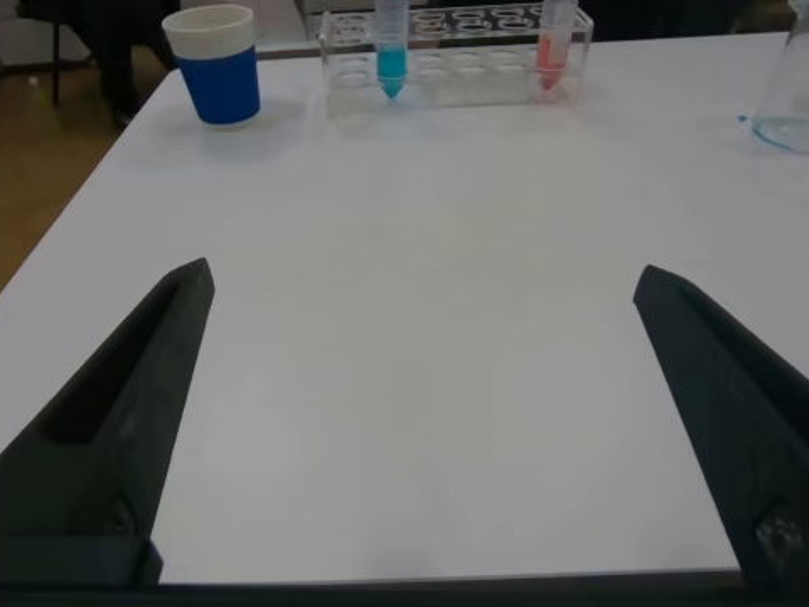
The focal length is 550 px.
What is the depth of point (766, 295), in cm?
31.2
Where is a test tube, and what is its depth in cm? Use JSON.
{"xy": [391, 26], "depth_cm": 47.1}
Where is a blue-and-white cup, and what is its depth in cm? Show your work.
Pixel: (208, 31)
Edges: (181, 69), (255, 62)
Size in the image = √((255 − 181)² + (69 − 62)²) = 74 px
Actual size ≈ 6.3 cm
Distance from the camera = focal length × actual size ÷ size in the image = 550 × 6.3 ÷ 74 = 46.8 cm
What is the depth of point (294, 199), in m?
0.41
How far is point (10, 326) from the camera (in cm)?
32.6
